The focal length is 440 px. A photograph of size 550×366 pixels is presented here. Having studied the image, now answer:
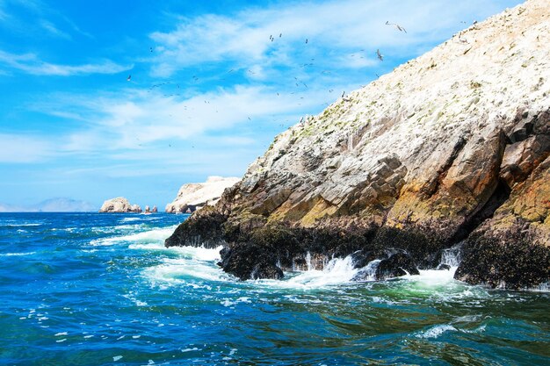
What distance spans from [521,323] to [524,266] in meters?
6.00

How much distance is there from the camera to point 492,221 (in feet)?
68.0

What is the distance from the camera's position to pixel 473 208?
73.2ft

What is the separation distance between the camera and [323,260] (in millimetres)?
24906

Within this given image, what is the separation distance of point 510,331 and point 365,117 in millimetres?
26014

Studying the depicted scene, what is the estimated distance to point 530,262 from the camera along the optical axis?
1767 cm

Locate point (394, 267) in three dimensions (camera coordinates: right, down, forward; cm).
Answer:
(556, 391, 2058)

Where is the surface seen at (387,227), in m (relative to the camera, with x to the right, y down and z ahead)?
(6.16, 2.46, 24.38)

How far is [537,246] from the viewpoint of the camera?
707 inches

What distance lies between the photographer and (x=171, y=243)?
38438mm

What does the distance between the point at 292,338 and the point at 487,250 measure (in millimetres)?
11086

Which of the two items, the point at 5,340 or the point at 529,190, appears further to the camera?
the point at 529,190

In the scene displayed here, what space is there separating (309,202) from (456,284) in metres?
13.0

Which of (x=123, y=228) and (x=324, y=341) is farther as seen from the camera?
(x=123, y=228)

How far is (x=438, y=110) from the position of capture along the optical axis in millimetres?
29391

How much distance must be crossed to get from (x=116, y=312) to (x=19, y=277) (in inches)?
435

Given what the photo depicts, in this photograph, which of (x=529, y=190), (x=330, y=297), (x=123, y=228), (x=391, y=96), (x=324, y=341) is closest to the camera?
(x=324, y=341)

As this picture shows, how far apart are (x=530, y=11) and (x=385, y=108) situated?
13.7 m

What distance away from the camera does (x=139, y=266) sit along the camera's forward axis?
2719 cm

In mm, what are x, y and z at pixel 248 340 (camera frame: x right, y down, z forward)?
(-732, 4294, 12109)

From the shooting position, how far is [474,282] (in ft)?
60.0

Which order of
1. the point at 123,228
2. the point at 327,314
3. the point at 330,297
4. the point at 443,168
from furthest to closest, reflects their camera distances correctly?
the point at 123,228 → the point at 443,168 → the point at 330,297 → the point at 327,314
